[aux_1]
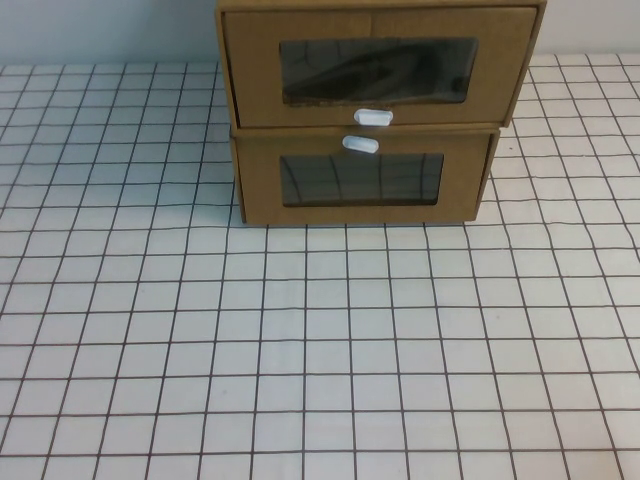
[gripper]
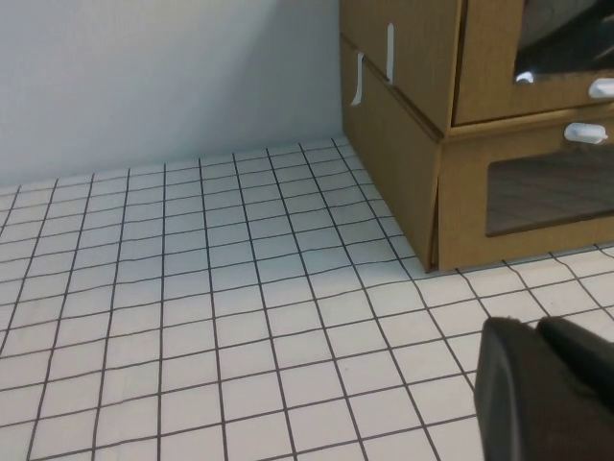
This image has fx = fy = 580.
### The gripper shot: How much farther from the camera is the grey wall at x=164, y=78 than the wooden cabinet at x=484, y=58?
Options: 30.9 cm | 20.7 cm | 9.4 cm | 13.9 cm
30.9 cm

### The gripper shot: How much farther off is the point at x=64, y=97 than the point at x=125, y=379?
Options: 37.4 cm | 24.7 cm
24.7 cm

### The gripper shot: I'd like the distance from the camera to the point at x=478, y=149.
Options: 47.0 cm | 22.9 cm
47.0 cm

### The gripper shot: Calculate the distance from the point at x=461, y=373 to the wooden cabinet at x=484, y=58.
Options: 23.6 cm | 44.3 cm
23.6 cm

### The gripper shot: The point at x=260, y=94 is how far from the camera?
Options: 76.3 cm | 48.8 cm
76.3 cm

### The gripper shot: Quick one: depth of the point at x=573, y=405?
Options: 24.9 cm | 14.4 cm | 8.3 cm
8.3 cm

